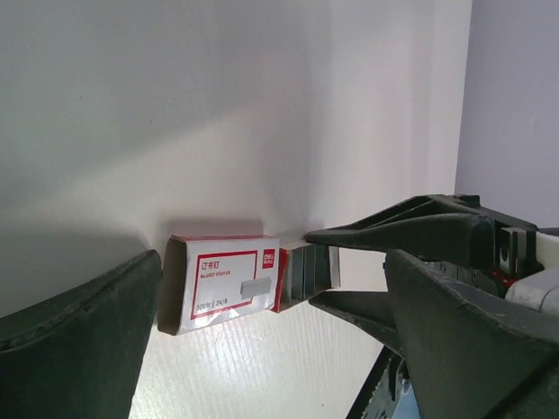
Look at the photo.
Input: How far does the camera sit from the surface at column 368, row 184? Roughly is fine.
Output: Looks like 0.34 m.
Input: Quick one: depth of the surface at column 118, row 75? Roughly is fine.
Output: I'd estimate 0.13 m.
Input: What depth does the camera see the surface at column 428, row 371 at? Roughly is fine.
Output: Somewhere near 0.11 m.
Input: Given the surface at column 61, row 138 and the surface at column 480, row 261, return the one closer to the camera.
Output: Pretty sure it's the surface at column 61, row 138.
Input: Distance from the surface at column 428, row 371 to the surface at column 19, row 306? Roughly is fine.
Output: I get 0.12 m.
Input: Camera-to-surface at column 19, row 306 range? Roughly is fine.
Output: Roughly 0.11 m.
Input: What distance separates the surface at column 44, row 159 from the camera? Roughly is fine.
Output: Around 0.11 m.
